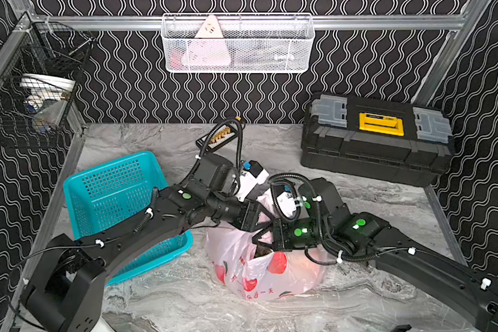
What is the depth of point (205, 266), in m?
0.909
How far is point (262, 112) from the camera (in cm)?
123.9
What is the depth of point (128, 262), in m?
0.519
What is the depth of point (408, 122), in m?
0.992
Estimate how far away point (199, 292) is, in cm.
86.5
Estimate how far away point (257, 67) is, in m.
0.928
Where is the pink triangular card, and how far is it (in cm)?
(198, 52), 88.9 cm
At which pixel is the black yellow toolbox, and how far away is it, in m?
(419, 138), 0.955 m
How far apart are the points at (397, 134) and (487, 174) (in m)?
0.230
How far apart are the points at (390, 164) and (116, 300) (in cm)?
83.2
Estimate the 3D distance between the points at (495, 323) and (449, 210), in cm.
72.3
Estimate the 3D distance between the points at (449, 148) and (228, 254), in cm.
66.6
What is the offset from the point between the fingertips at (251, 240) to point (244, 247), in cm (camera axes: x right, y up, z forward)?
-1.5, -2.0, 2.2
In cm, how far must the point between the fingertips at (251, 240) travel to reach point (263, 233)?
3.9
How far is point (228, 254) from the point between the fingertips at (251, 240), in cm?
7.3
